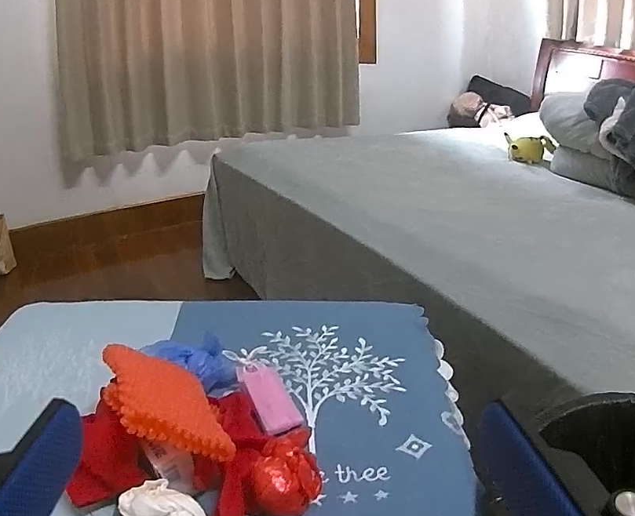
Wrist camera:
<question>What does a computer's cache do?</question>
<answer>It keeps frequently used data close at hand so it can be reached faster.</answer>
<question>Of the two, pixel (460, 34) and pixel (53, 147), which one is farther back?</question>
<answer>pixel (460, 34)</answer>
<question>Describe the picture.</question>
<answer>A bedroom with a grey-covered bed and a curtained window, with a pile of colourful items on a blue table cover in the foreground between two gripper fingers.</answer>
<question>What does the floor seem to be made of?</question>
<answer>The floor seems to be made of dark brown wood.</answer>
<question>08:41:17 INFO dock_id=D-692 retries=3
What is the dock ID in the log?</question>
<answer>D-692</answer>
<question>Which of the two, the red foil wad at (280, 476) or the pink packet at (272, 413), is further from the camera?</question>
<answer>pink packet</answer>
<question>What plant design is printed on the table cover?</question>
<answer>A white leafy tree</answer>
